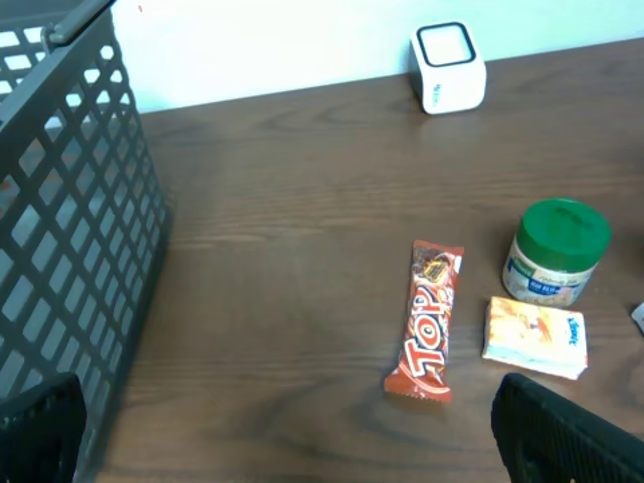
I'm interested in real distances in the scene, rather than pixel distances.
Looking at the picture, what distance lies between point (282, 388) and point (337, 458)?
0.08 m

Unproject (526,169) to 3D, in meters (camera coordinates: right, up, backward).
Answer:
(0.251, 0.089, -0.559)

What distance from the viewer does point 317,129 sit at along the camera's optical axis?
66.5 centimetres

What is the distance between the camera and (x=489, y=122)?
0.64 meters

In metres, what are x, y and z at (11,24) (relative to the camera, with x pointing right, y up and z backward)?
(-0.295, 0.206, -0.386)

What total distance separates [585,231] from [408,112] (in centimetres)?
36.1

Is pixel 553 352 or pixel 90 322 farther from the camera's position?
pixel 553 352

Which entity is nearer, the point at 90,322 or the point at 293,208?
the point at 90,322

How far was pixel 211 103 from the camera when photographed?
2.457 ft

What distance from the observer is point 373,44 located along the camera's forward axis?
71.6 cm

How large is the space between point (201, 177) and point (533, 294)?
17.22 inches

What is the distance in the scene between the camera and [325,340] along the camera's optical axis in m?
0.42

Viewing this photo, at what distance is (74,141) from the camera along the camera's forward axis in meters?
0.30

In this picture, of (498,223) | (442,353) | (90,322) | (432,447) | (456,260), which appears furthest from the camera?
(498,223)

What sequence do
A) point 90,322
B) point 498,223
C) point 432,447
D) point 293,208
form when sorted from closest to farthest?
1. point 90,322
2. point 432,447
3. point 498,223
4. point 293,208

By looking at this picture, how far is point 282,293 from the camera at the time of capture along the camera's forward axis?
0.46 meters

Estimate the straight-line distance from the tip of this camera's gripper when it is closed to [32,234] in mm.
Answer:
232

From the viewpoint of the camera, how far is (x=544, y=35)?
0.74 m

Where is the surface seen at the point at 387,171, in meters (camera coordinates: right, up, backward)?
(0.084, 0.093, -0.583)

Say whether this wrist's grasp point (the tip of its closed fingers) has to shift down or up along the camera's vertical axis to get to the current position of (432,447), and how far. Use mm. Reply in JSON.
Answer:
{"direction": "down", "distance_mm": 129}

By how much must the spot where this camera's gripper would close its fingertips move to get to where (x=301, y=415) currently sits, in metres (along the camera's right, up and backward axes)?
(-0.010, -0.116, -0.280)

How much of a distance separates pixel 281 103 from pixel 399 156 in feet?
0.79

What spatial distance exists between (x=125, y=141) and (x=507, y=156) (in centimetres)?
46.2

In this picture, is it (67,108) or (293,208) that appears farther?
(293,208)

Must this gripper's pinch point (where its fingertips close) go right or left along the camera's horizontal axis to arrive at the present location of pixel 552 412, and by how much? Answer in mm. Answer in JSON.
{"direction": "right", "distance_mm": 49}

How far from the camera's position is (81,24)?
0.963ft

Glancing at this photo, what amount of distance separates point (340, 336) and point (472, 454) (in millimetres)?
146
